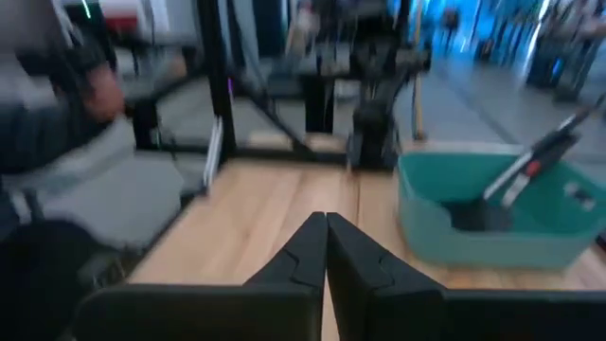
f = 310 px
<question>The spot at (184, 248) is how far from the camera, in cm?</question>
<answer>52.2 centimeters</answer>
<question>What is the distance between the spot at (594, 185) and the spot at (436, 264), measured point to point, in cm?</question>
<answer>25.7 centimeters</answer>
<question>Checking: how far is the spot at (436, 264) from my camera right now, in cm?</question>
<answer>47.1 centimeters</answer>
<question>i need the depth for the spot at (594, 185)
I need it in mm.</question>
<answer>452 millimeters</answer>
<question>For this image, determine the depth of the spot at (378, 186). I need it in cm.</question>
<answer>68.3 centimeters</answer>
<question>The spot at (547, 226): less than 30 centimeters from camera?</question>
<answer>No</answer>
